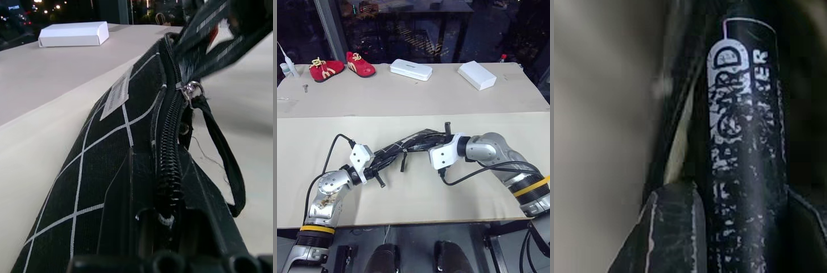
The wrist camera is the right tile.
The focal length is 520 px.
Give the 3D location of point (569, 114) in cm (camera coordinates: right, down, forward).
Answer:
(-3.2, -0.6, 14.0)

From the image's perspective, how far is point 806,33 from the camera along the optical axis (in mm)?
111

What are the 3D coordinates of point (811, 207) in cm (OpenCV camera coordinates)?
(1.9, 1.1, 8.0)

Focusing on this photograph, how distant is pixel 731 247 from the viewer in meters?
0.08

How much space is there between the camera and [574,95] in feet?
0.46

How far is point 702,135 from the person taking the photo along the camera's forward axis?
0.319ft

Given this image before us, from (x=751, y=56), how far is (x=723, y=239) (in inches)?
1.50

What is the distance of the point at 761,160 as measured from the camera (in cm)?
9.1

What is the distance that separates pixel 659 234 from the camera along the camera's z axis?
0.07 meters

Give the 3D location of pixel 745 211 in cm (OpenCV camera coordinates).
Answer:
(0.9, 1.2, 8.3)

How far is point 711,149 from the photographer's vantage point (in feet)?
0.31

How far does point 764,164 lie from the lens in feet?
0.30

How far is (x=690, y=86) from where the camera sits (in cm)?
10.5

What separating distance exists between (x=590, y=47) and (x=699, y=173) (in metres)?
0.07
